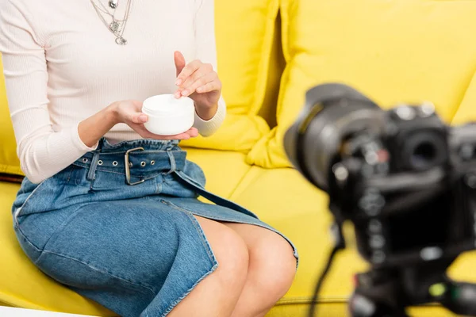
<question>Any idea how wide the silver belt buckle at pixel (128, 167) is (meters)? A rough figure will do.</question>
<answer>About 0.04 meters.</answer>
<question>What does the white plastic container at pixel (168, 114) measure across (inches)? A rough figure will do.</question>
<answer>About 3 inches.</answer>
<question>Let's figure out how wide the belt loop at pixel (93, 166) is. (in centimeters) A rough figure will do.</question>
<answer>About 1 centimeter.</answer>
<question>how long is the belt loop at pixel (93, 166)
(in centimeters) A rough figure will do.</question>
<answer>About 6 centimeters.</answer>
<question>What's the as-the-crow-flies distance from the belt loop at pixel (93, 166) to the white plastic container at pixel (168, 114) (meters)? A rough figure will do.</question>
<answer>About 0.23 meters.</answer>
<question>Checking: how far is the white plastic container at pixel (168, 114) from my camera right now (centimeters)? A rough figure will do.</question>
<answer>About 156 centimeters.</answer>
